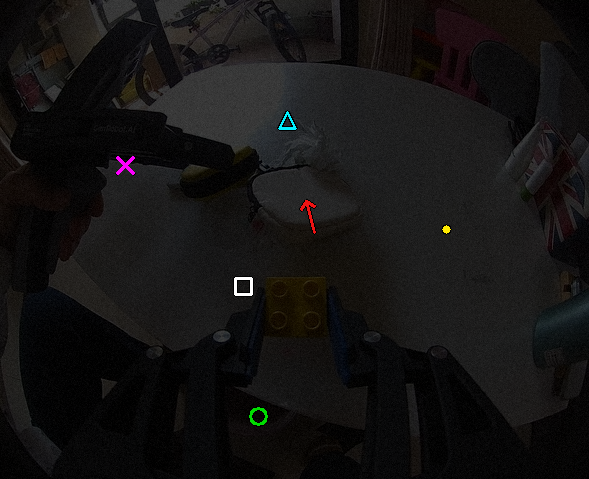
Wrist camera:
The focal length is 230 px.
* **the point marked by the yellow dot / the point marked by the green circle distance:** 50 cm
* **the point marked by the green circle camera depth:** 38 cm
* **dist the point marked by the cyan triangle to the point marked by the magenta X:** 28 cm
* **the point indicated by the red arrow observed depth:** 16 cm
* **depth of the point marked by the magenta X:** 29 cm
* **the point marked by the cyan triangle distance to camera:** 27 cm
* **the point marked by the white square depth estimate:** 17 cm
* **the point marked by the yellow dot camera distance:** 18 cm
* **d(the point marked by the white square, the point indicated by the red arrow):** 8 cm
